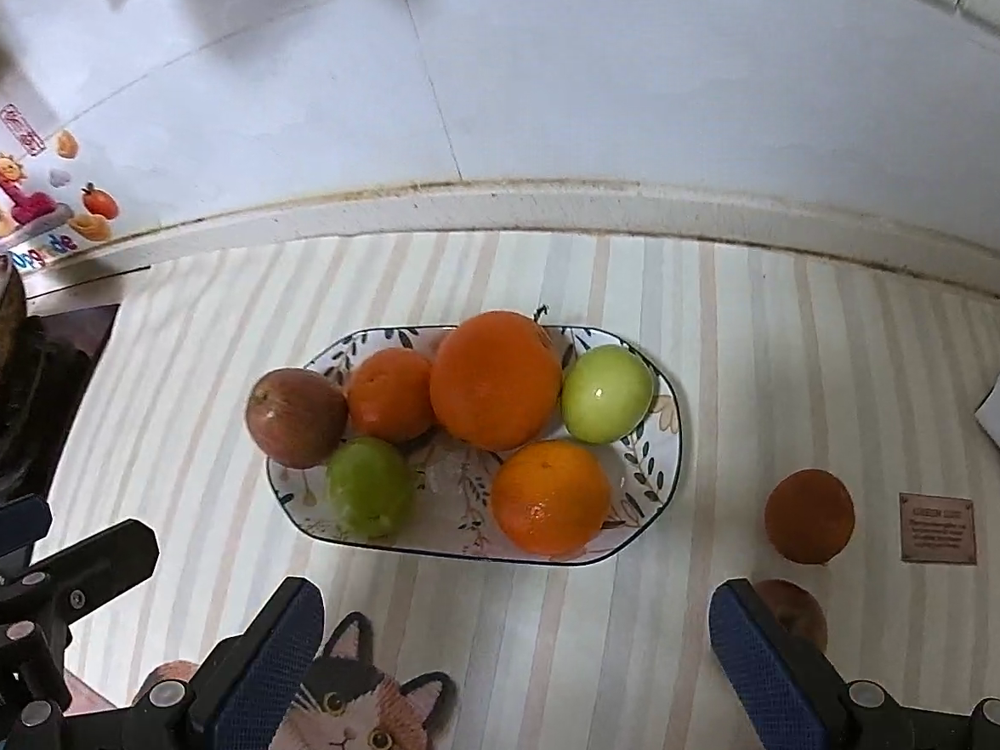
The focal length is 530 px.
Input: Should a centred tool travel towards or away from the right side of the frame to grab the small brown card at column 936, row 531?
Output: Towards.
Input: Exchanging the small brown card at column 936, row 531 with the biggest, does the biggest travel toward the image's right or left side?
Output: Right.
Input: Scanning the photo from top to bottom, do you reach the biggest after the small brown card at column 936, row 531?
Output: No.
